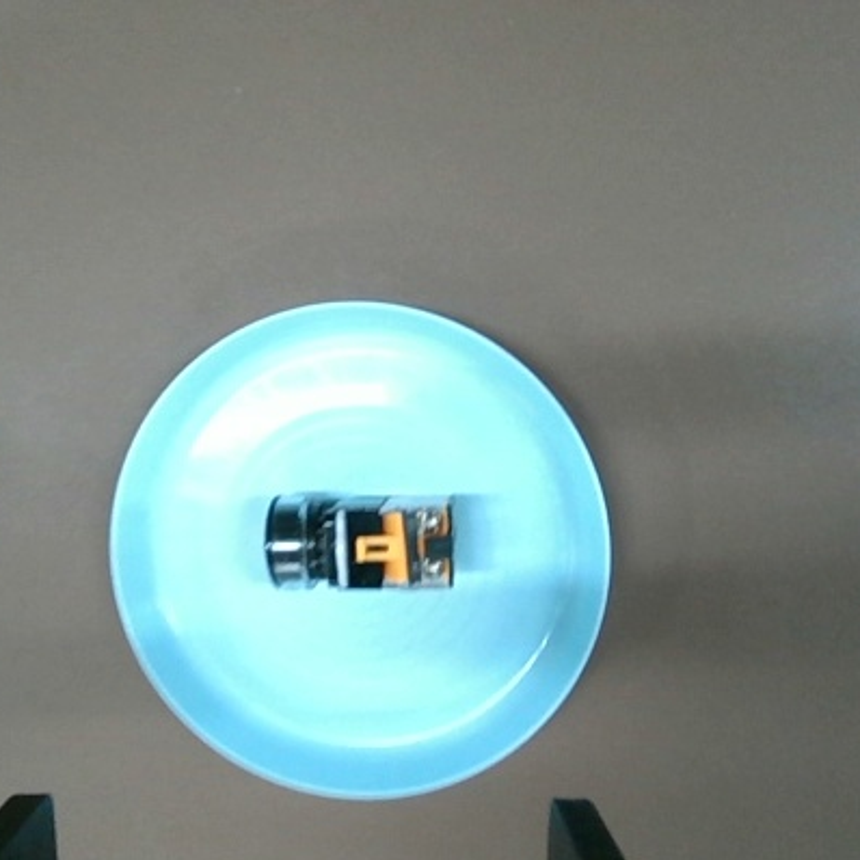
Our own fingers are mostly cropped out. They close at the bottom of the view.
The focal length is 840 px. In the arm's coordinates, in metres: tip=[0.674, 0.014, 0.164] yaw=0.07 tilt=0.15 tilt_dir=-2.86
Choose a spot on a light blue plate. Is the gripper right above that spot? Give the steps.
Light blue plate: pixel (340, 692)
Where the gripper would land: (389, 640)
Offset right in the picture ≈ -0.020 m
Offset up in the picture ≈ -0.022 m
Picture right, in the arm's axes = (cos(yaw), sin(yaw)) = (cos(0.07), sin(0.07)) = (0.998, 0.070)
Picture up, in the arm's axes = (-sin(yaw), cos(yaw)) = (-0.070, 0.998)
Move = offset right × picture right + offset up × picture up = -0.020 × (0.998, 0.070) + (-0.022) × (-0.070, 0.998) = (-0.018, -0.023) m
Goal = tip + move = (0.674, 0.014) + (-0.018, -0.023) = (0.656, -0.009) m
Length of the move = √((-0.018)² + (-0.023)²) = 0.029 m
Lined up (within 0.02 m)? 0.029 ≥ 0.02, so no
